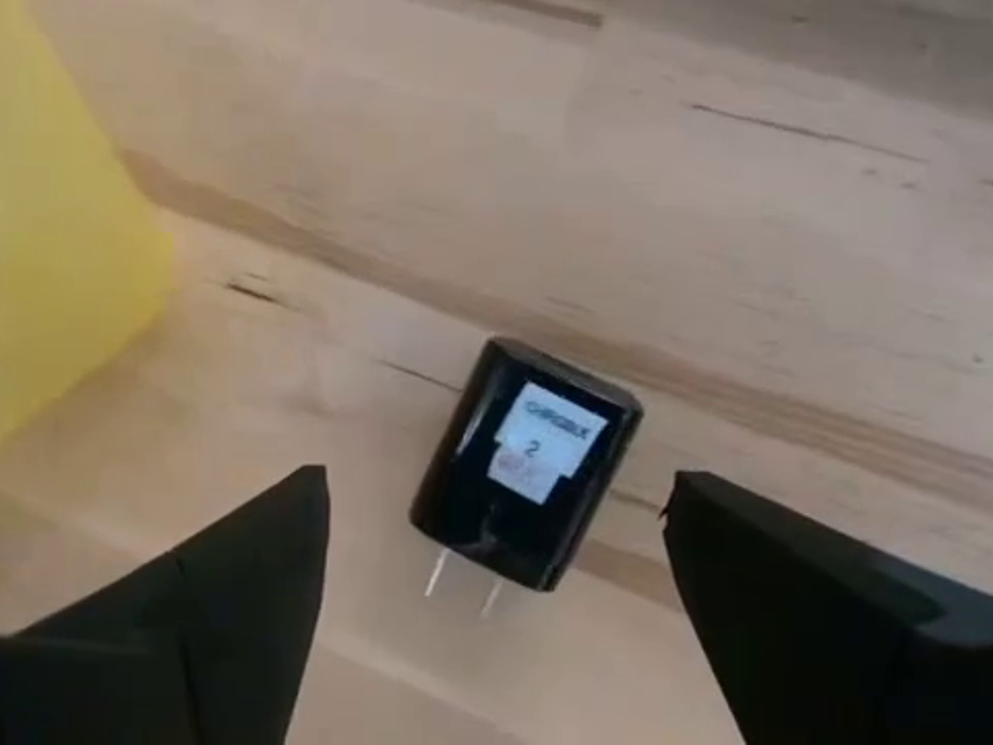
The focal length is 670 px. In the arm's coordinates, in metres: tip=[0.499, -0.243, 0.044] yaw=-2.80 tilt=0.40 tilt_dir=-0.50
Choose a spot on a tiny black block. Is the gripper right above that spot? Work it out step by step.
Tiny black block: pixel (524, 466)
Going straight down, the gripper lands at: (521, 471)
Offset right in the picture ≈ 0.001 m
Offset up in the picture ≈ 0.001 m
Picture right, in the arm's axes = (cos(yaw), sin(yaw)) = (cos(-2.80), sin(-2.80)) = (-0.942, -0.335)
Picture up, in the arm's axes = (-sin(yaw), cos(yaw)) = (0.335, -0.942)
Move = offset right × picture right + offset up × picture up = 0.001 × (-0.942, -0.335) + 0.001 × (0.335, -0.942) = (-0.001, -0.001) m
Goal = tip + move = (0.499, -0.243) + (-0.001, -0.001) = (0.498, -0.244) m
Length of the move = √((-0.001)² + (-0.001)²) = 0.001 m
Lined up (within 0.02 m)? 0.001 < 0.02, so yes
